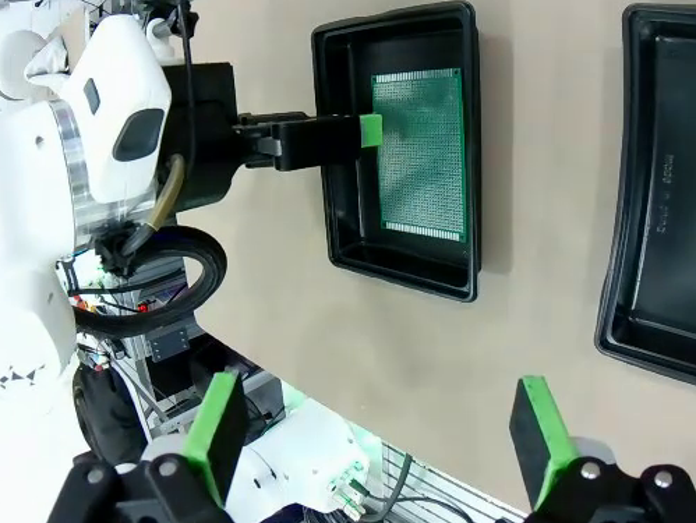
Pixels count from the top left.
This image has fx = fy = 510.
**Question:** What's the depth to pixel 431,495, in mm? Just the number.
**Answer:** 677

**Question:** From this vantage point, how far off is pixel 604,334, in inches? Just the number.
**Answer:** 9.9

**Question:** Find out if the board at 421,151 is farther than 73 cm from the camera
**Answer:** no

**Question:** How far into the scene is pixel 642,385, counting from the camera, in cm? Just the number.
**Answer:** 27.3

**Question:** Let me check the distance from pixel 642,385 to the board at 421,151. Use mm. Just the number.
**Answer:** 221

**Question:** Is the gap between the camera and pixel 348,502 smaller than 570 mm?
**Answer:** no

